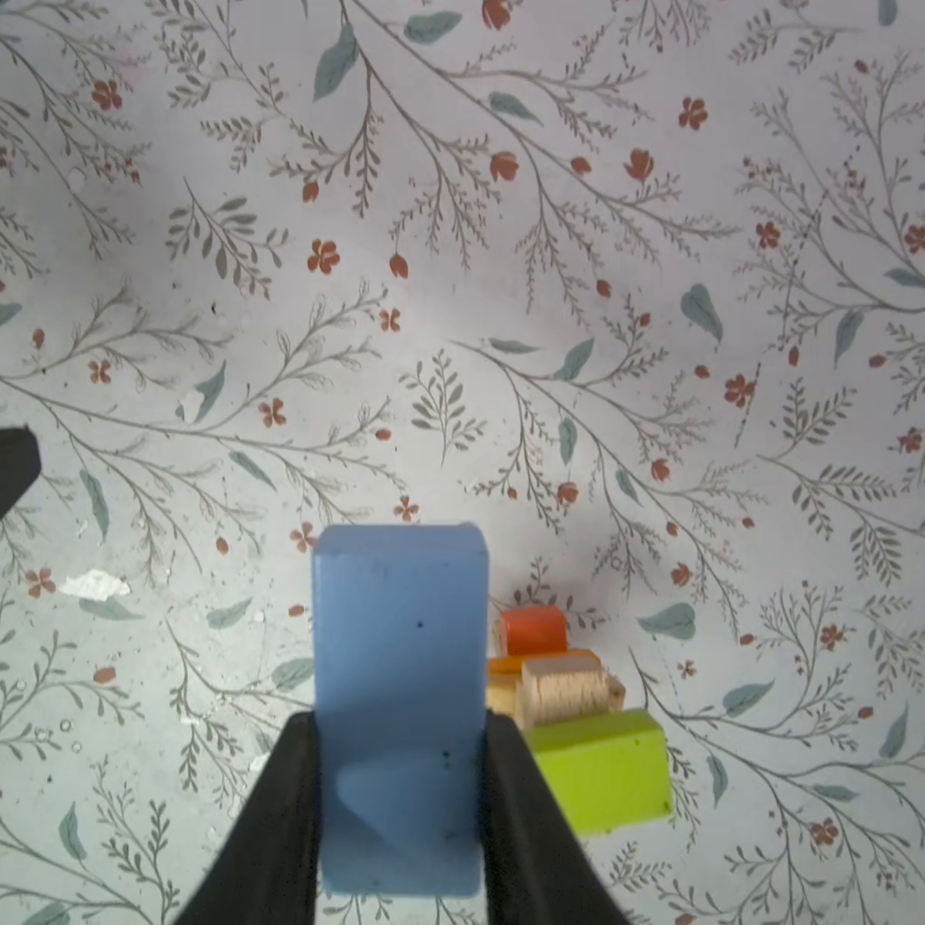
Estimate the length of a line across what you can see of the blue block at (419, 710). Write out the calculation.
Actual size ≈ 2.8 cm
Edges: (315, 710), (484, 710)
Apparent size = 484 - 315 = 169 px
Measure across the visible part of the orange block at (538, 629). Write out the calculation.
Actual size ≈ 3.2 cm
Edges: (501, 632), (565, 628)
Apparent size = √((565 - 501)² + (632 - 628)²) = 64 px
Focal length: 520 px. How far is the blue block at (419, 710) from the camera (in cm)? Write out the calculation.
Distance = focal length × actual size / apparent size = 520 × 2.8 / 169 = 8.6 cm
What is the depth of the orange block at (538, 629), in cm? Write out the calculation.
Distance = focal length × actual size / apparent size = 520 × 3.2 / 64 = 26.0 cm
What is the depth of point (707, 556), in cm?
28.8
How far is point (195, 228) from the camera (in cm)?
26.2
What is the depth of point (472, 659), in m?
0.084
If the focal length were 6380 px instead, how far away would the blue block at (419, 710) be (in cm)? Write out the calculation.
Distance = focal length × actual size / apparent size = 6380 × 2.8 / 169 = 105.7 cm
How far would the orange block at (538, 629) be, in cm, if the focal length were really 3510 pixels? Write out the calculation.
Distance = focal length × actual size / apparent size = 3510 × 3.2 / 64 = 175.5 cm
